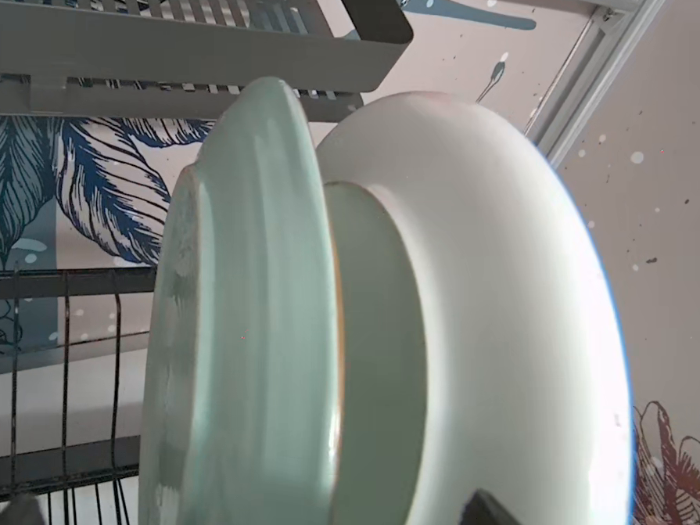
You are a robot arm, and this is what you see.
range to the pale green plate at column 233, row 324 = 0.116 m
the white plate at column 515, row 285 camera distance = 0.130 m
point column 64, row 59/point column 145, row 160 farther from lens = Point column 145, row 160
measured depth of point column 520, row 390 = 0.122 m
